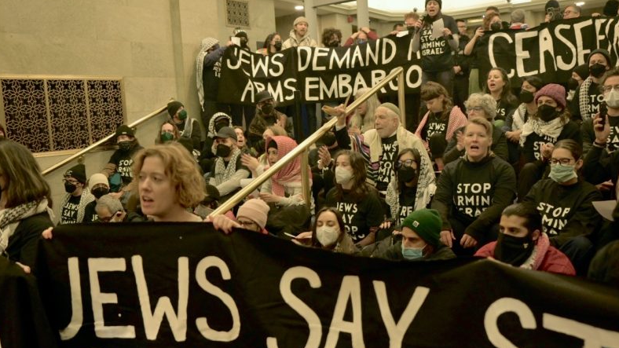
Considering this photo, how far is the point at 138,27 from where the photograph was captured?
9282 millimetres

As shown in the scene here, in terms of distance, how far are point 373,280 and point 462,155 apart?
3721 mm

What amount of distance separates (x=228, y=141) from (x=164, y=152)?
157 inches

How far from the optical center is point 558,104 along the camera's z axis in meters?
5.31

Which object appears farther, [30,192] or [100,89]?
[100,89]

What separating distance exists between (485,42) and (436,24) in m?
1.02

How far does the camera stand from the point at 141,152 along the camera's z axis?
2856 millimetres

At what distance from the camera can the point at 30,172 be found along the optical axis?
2.97 metres

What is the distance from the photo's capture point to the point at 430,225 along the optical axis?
140 inches

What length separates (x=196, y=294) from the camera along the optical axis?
2.45 metres

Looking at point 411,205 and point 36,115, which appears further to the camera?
point 36,115

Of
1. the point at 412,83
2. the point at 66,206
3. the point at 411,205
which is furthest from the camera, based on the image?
the point at 412,83

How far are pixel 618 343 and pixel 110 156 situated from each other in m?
8.25

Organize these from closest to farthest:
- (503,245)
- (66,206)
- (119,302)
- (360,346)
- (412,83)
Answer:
1. (360,346)
2. (119,302)
3. (503,245)
4. (66,206)
5. (412,83)

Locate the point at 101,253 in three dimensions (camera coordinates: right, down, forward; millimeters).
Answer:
(-962, 367, 2606)

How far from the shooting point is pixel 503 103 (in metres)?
6.72

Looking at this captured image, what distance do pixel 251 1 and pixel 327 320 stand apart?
12356mm

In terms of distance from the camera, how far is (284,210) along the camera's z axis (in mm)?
5530

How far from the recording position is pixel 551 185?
4.21m

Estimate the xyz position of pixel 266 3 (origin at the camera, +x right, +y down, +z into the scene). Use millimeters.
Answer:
(-1048, -4159, 13945)

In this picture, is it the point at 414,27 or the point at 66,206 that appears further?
the point at 414,27

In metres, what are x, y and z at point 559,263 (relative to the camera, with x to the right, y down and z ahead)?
(1.44, 0.52, 3.32)

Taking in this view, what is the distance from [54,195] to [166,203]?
619 cm
